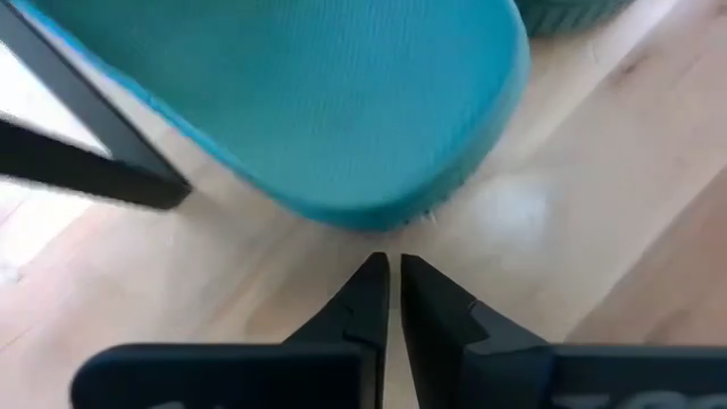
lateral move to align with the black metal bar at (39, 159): 7.4 centimetres to the left
